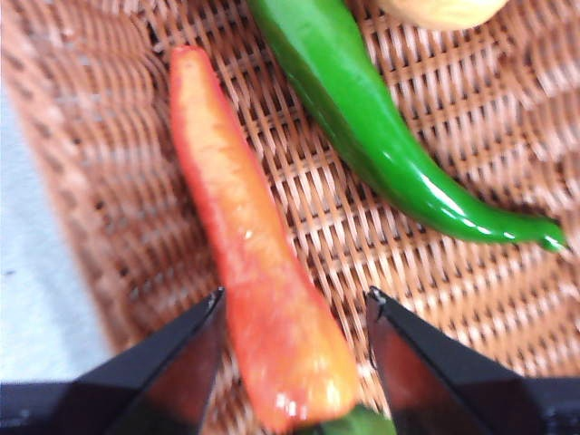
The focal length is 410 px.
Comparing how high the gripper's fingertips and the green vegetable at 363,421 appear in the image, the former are higher.
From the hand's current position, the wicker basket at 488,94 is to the right.
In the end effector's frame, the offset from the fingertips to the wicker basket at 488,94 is 7.9 cm right, 6.0 cm up and 6.3 cm forward.
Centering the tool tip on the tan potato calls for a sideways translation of 4.5 cm right.
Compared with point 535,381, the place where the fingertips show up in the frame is higher.
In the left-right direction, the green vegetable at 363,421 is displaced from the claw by 2.3 cm right.
